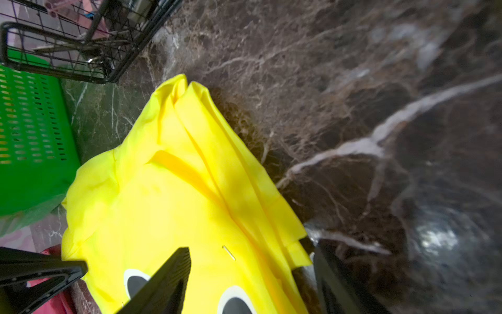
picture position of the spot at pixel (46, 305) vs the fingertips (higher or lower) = Lower.
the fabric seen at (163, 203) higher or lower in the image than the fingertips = Higher.
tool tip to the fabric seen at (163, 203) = 8.0 centimeters.
